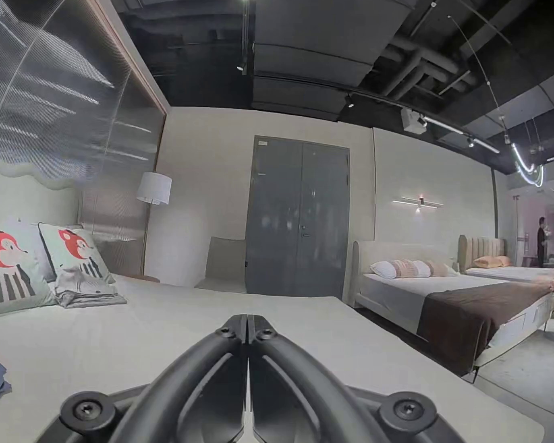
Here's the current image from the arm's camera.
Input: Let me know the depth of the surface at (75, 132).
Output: 1.197 m
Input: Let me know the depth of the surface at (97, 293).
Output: 0.806 m
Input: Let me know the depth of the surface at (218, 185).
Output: 3.008 m
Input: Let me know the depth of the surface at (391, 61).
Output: 2.777 m
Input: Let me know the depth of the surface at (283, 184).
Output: 3.131 m
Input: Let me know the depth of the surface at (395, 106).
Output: 3.531 m
